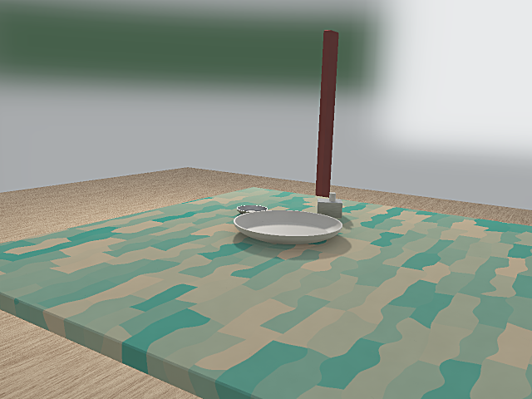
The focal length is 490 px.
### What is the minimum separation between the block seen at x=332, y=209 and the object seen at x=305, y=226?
about 8.0 cm

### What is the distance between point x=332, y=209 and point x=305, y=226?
about 14.9 cm

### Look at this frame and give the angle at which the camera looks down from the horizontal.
about 11 deg

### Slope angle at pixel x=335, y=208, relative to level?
about 90 deg

